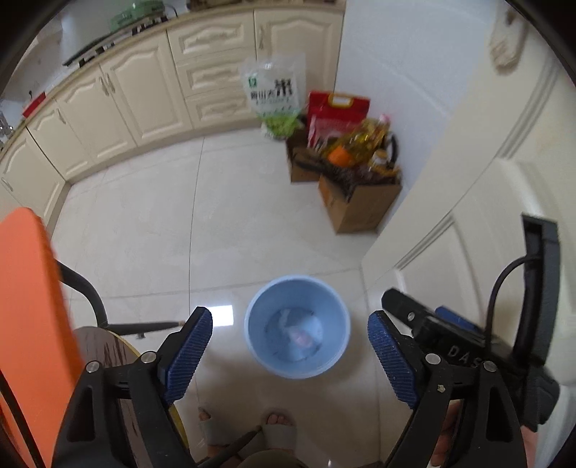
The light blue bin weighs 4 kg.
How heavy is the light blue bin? 4 kg
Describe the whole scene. A black gripper held by a hand points down at a pale tiled kitchen floor with a round light blue bin on it. Cream cabinets line the back, and cardboard boxes and bags sit by the wall on the right. An orange surface is at the left edge.
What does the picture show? A kitchen floor seen from above, with a light blue bin, cream cabinets, cardboard boxes and a black gripper in the foreground.
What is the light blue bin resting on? The tiled floor
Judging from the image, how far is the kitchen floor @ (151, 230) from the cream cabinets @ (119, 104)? 0.768 meters
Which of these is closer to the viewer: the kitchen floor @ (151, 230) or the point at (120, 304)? the point at (120, 304)
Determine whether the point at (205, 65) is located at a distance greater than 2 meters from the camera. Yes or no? no
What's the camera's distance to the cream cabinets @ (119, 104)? 0.770 meters
